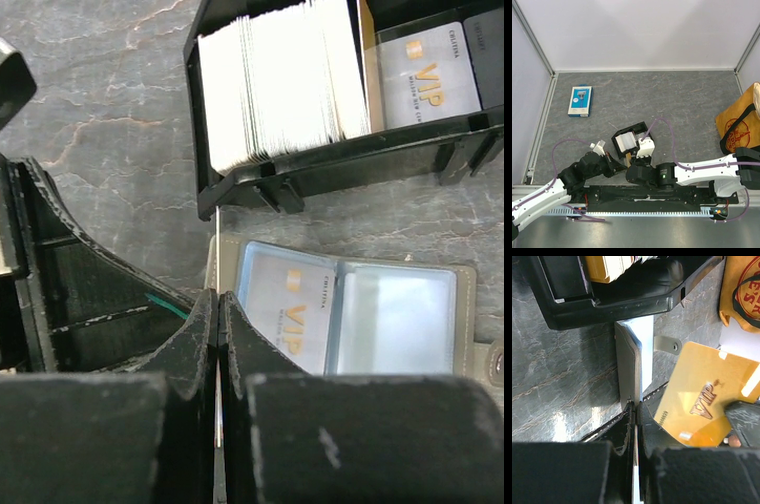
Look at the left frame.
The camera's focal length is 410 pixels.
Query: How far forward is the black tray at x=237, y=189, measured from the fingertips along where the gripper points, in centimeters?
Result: 7.4 cm
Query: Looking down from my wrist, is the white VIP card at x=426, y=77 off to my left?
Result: No
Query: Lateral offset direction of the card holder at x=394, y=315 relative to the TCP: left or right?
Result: Right
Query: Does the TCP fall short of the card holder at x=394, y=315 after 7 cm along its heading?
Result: No
